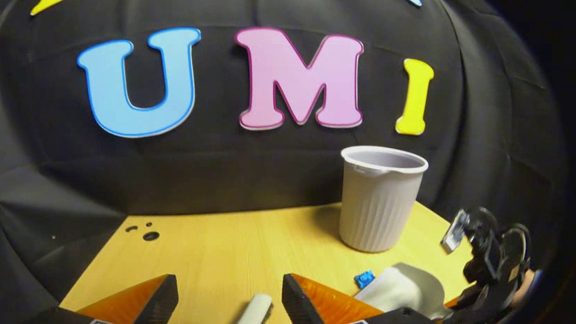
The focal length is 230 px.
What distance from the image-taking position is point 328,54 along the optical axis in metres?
0.471

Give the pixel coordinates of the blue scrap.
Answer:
(364,279)

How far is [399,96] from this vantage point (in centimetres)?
56.4

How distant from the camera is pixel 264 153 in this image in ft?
1.769

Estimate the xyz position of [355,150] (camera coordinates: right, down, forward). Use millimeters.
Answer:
(169, -34, 541)

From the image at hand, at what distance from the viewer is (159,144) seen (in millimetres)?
454

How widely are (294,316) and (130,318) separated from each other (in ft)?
0.293

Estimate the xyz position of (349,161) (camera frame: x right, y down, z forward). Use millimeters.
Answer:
(129, -2, 455)

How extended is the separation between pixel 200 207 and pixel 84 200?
0.367 metres

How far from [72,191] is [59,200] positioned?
85 mm

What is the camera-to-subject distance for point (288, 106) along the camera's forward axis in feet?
1.636

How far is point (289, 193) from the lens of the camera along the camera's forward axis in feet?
2.007

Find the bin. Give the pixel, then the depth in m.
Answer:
(381, 197), 0.435 m

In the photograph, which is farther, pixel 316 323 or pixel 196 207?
pixel 196 207

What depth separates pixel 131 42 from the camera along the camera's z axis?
34.1cm

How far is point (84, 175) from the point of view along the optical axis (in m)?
0.416

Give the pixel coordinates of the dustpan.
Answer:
(402, 288)

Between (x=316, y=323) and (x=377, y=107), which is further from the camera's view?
(x=377, y=107)

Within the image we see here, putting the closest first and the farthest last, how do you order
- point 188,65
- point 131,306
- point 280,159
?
1. point 131,306
2. point 188,65
3. point 280,159

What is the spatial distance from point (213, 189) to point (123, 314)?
0.506m
